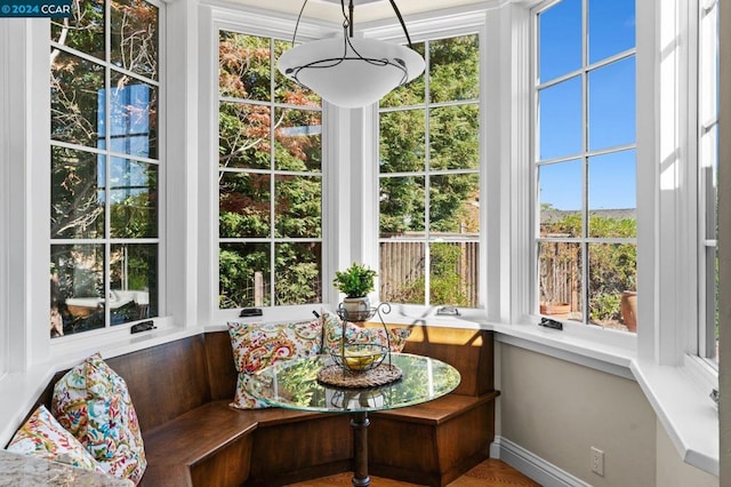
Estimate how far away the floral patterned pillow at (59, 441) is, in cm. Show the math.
Opposite edges: (6, 449), (105, 472)
True size ~ 30.2 cm
Size in the image = sqrt((105 - 6)**2 + (472 - 449)**2) = 102 px
Focal length ~ 510 px
Depth = focal length * true size / size in the image = 510 * 30.2 / 102 = 151.0 cm
